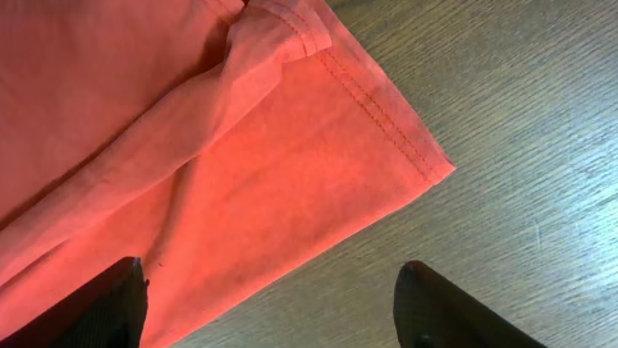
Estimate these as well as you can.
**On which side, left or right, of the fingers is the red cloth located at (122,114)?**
left

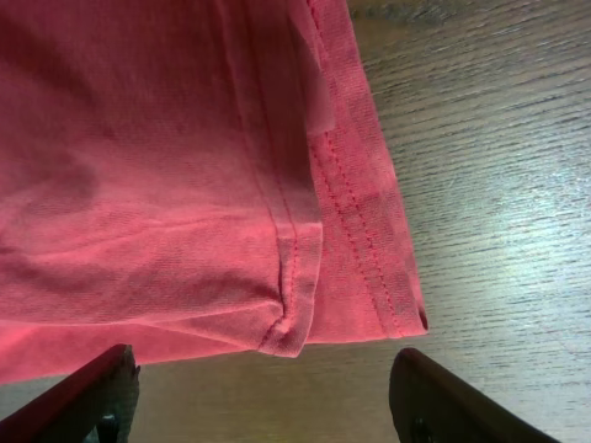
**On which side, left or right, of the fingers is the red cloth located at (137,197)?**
left

